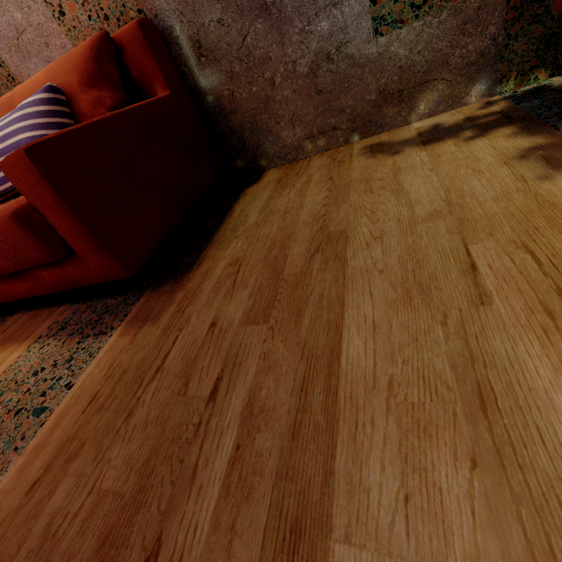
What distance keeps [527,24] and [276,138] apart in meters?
1.17

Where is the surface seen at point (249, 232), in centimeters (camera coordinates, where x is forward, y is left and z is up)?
(122, 13, 21)

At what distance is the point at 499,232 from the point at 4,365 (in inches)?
69.8

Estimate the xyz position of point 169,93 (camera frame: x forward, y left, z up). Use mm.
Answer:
(1396, 556, 932)

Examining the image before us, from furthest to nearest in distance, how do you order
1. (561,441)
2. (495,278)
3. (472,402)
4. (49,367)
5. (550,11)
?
1. (550,11)
2. (49,367)
3. (495,278)
4. (472,402)
5. (561,441)

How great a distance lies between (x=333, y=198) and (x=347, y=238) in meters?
0.33

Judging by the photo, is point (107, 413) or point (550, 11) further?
point (550, 11)

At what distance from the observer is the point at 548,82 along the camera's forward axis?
48.3 inches

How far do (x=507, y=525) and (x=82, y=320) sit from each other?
139 centimetres

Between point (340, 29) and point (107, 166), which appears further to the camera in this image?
point (340, 29)

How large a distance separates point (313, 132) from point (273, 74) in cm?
34

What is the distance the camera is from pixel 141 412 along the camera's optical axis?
0.69 metres

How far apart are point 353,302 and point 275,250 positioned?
414 millimetres

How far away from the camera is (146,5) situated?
4.46 feet

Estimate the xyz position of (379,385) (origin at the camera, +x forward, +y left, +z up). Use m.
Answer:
(0.52, -0.18, -0.19)

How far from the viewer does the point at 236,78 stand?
4.88ft

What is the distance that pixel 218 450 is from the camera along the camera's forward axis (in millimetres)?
543

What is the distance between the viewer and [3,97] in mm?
1414

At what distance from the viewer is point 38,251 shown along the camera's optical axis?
965 mm

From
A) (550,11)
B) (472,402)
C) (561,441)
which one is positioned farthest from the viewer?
(550,11)

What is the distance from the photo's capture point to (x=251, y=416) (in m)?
0.57

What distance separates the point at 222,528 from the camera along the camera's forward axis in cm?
45

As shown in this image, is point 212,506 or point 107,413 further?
point 107,413
